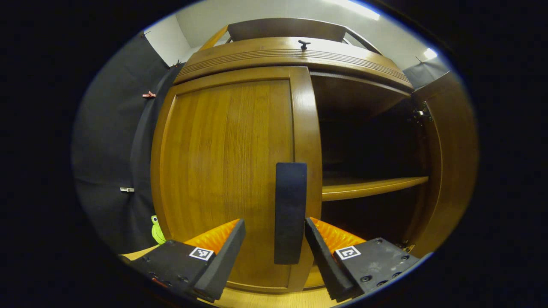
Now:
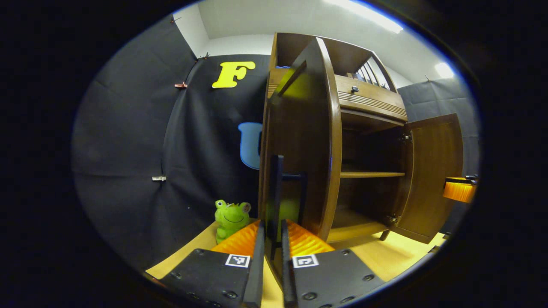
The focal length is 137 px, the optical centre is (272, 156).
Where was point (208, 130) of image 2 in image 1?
hidden
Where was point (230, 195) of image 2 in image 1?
hidden
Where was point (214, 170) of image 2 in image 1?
hidden
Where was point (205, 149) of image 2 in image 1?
hidden
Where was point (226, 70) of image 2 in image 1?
hidden
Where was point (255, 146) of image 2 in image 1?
hidden
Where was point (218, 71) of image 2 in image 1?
hidden
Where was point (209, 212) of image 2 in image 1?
hidden
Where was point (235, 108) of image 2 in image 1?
hidden
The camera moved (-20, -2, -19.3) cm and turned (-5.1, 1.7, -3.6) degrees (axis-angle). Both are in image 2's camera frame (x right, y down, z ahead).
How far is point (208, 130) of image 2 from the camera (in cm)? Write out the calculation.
Same point in image 1: hidden, so can't triangulate
Estimated depth ≈ 78.1 cm
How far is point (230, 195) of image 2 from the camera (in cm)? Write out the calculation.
Same point in image 1: hidden, so can't triangulate
Estimated depth ≈ 80.9 cm
